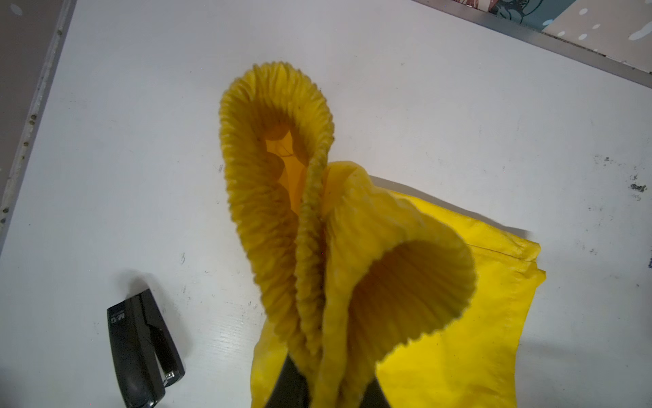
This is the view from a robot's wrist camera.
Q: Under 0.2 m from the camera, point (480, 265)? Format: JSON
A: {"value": false}
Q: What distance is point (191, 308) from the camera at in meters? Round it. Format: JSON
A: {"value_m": 0.27}
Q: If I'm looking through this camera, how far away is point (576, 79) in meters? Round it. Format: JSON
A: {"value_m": 0.33}
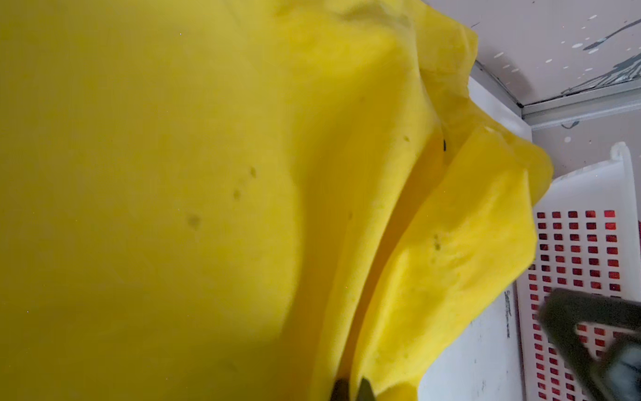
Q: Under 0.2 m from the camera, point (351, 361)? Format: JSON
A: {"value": true}
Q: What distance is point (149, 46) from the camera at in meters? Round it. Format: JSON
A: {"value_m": 0.07}
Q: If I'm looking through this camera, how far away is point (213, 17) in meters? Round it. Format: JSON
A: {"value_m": 0.08}
